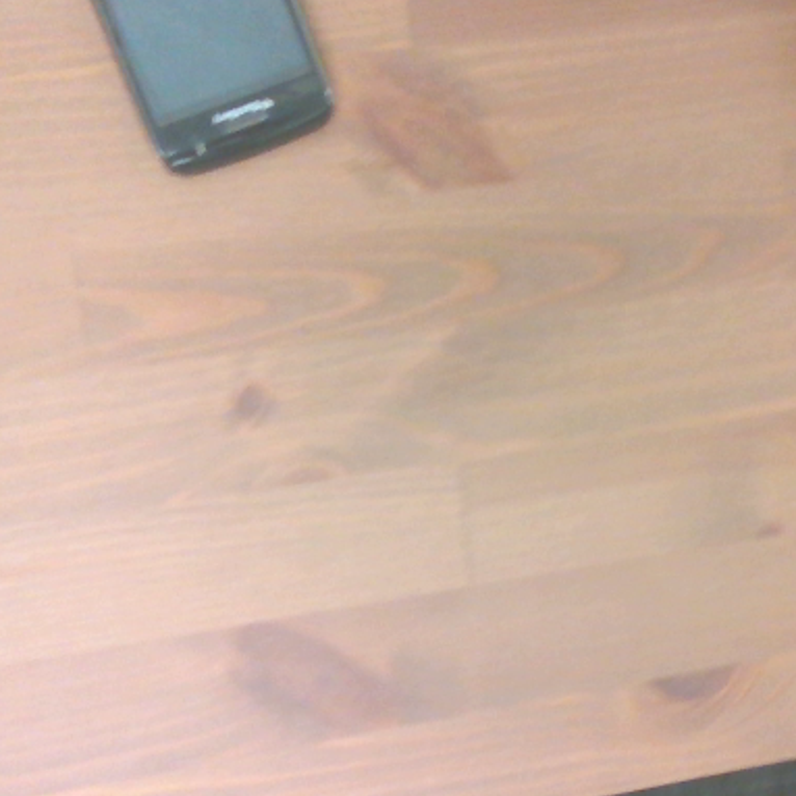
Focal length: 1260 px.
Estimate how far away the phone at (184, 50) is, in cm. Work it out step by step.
Actual size: about 5.9 cm
Opposite edges: (125, 74), (295, 6)
Size in pixels = sqrt((295 - 125)^2 + (74 - 6)^2) = 183 px
Depth = focal length * actual size / size in pixels = 1260 * 5.9 / 183 = 40.6 cm
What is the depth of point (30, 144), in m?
0.412
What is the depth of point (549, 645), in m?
0.467
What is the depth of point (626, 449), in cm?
46.4
